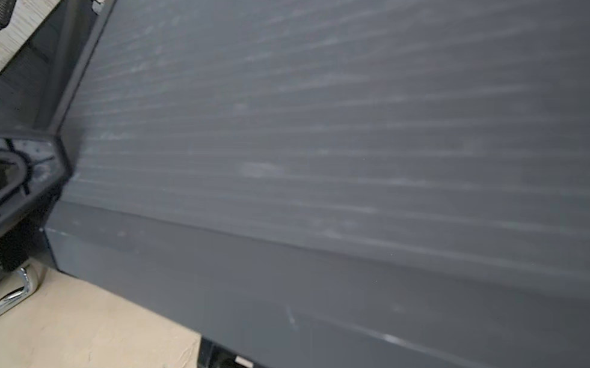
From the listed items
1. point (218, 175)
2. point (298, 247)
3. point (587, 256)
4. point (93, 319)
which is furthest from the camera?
point (93, 319)

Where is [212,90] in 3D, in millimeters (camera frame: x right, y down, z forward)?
(-23, -23, 113)

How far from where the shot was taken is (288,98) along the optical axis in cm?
9.4

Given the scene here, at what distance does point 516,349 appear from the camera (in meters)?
0.050

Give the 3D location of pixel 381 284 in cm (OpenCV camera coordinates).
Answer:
(1.3, 1.5, 6.3)

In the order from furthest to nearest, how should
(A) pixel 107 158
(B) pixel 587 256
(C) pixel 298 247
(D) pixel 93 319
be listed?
1. (D) pixel 93 319
2. (A) pixel 107 158
3. (C) pixel 298 247
4. (B) pixel 587 256

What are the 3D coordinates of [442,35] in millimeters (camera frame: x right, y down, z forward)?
(26, -24, 78)

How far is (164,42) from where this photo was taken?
140 millimetres

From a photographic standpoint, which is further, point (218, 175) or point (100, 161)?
point (100, 161)

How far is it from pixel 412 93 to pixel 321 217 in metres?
0.026

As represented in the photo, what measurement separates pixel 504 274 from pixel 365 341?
0.069 ft

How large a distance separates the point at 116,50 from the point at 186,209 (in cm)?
9.3

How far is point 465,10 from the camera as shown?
0.077m

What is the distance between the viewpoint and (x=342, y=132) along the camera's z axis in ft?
0.266

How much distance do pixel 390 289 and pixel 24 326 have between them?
1.222ft

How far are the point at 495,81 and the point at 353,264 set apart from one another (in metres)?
0.034

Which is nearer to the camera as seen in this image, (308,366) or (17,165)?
(308,366)

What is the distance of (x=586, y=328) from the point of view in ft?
0.155

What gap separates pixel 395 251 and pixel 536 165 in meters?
0.022

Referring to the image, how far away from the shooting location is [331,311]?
0.065 meters

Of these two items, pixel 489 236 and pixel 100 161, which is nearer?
pixel 489 236

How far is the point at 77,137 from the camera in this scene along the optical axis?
0.150 metres

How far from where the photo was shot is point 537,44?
0.219 feet
